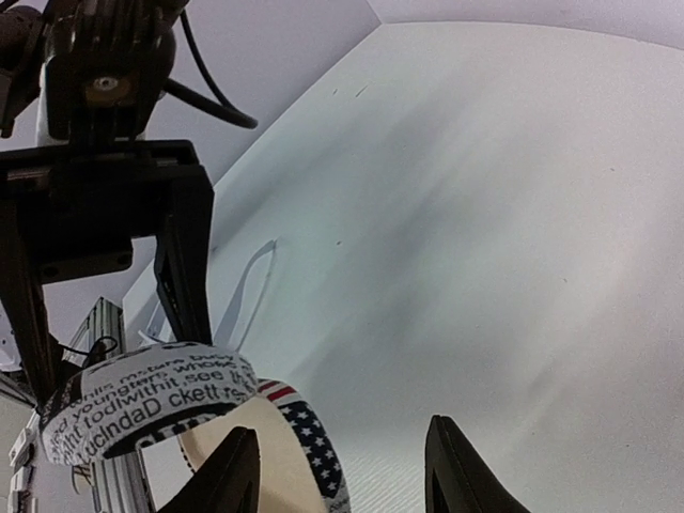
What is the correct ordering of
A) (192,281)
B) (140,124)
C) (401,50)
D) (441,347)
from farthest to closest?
1. (401,50)
2. (441,347)
3. (192,281)
4. (140,124)

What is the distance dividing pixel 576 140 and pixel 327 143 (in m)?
0.30

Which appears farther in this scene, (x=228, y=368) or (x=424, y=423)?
(x=424, y=423)

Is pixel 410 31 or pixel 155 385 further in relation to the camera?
pixel 410 31

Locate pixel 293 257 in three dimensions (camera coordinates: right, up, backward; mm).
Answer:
(-42, 0, -373)

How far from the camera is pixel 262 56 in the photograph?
22.21 inches

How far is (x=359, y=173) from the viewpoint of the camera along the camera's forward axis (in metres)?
0.38

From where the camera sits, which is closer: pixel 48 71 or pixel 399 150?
pixel 48 71

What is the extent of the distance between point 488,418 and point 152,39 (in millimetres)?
233

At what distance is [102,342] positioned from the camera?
0.52m

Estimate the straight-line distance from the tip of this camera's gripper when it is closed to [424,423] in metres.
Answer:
0.14

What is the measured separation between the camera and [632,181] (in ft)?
0.66

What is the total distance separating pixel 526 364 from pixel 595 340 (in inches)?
1.79

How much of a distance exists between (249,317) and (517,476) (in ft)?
0.92

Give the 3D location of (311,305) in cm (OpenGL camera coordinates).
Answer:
(-2.0, -4.2, -32.2)

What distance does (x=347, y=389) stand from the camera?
256 millimetres

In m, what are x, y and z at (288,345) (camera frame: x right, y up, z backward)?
(-0.040, -0.077, -0.312)

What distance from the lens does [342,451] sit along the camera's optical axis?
229 millimetres

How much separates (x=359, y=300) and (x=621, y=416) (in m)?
0.21

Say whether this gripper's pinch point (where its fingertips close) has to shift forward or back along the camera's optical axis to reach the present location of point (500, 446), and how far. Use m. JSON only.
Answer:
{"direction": "forward", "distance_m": 0.083}

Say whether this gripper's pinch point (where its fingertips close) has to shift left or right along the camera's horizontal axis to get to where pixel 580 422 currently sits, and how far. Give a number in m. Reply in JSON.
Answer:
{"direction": "right", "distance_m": 0.136}

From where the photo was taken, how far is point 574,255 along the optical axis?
0.21 metres

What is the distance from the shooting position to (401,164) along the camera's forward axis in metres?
0.35

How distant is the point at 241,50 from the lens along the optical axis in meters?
0.54

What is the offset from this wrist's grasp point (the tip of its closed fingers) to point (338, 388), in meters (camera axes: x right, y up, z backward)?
(0.003, -0.045, -0.167)

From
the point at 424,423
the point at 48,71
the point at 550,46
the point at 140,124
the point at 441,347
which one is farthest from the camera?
the point at 550,46

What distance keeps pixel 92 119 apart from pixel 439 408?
9.06 inches
